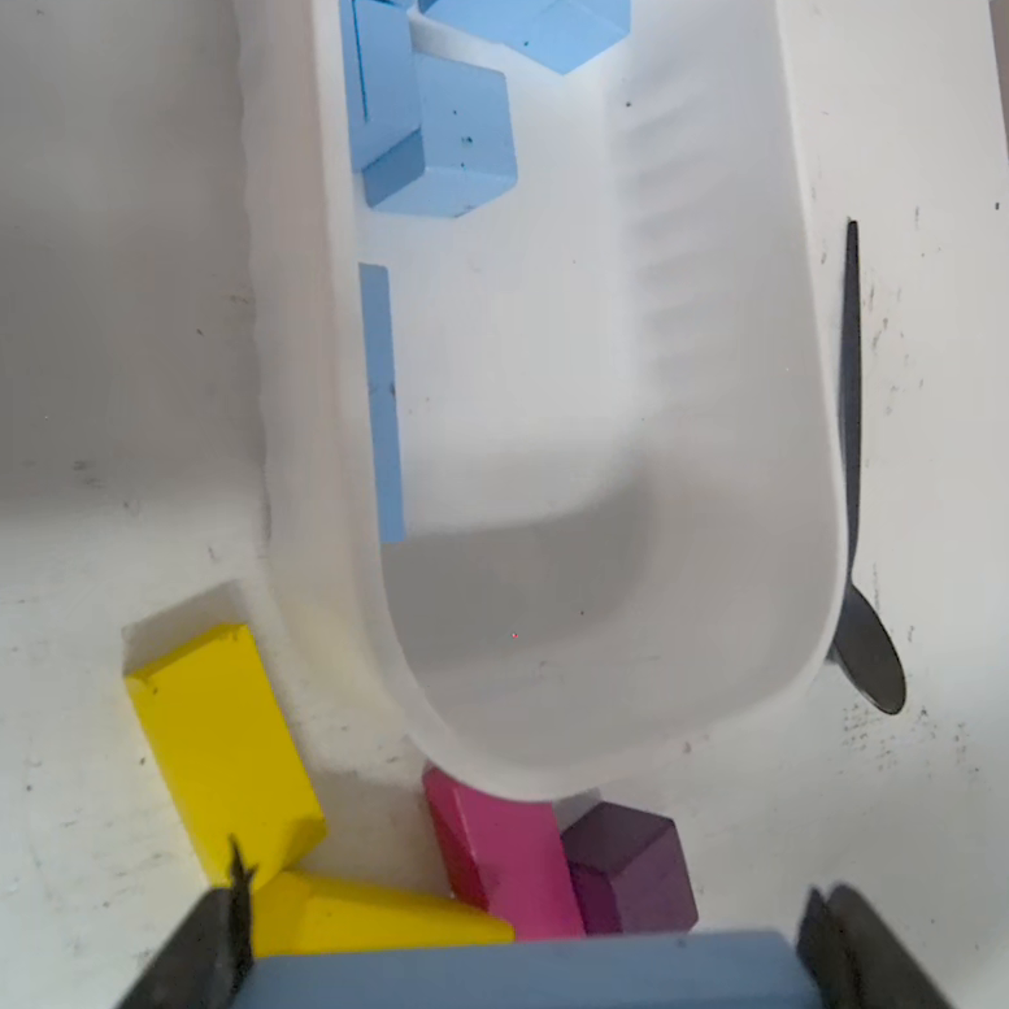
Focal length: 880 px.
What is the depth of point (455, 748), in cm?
16.1
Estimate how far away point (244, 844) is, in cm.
18.7
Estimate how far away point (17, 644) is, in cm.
17.5
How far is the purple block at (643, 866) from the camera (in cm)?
24.7
